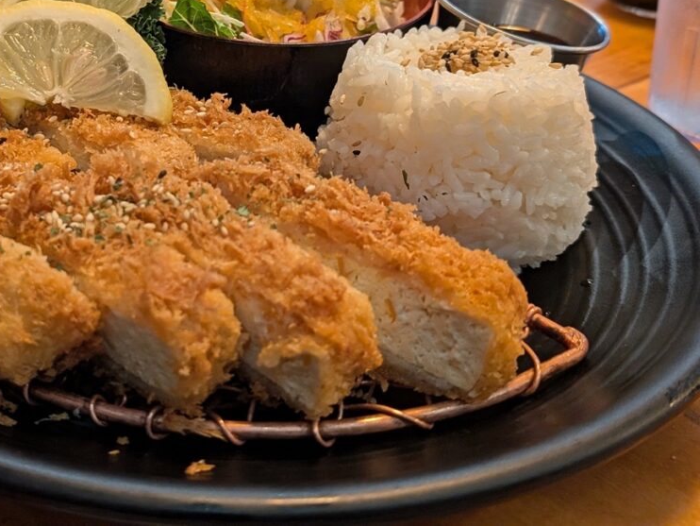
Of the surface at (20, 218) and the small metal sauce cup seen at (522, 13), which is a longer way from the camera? The small metal sauce cup seen at (522, 13).
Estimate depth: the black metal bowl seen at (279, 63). 43.2 cm.
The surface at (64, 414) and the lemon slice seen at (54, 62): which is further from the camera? The lemon slice seen at (54, 62).
